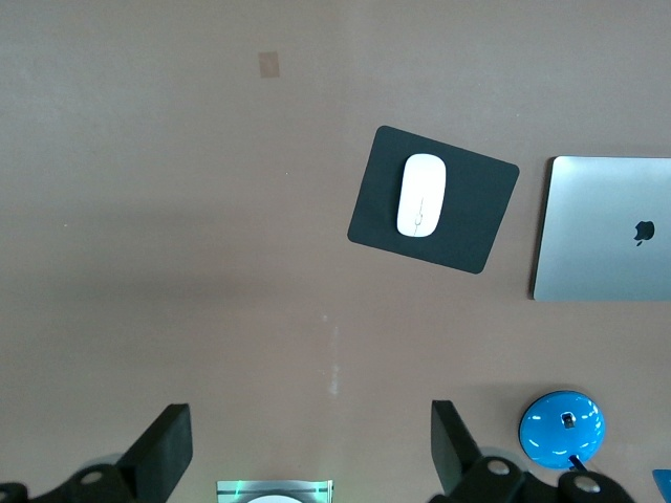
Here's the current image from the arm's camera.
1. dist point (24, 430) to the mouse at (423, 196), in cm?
~70.3 centimeters.
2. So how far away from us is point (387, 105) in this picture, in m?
~0.529 meters.
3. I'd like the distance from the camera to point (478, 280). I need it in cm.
~59.9 centimeters.
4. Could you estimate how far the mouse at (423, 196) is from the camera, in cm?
~54.1 centimeters.
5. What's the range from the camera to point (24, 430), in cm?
~63.0 centimeters.
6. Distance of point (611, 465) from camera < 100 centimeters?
Yes.
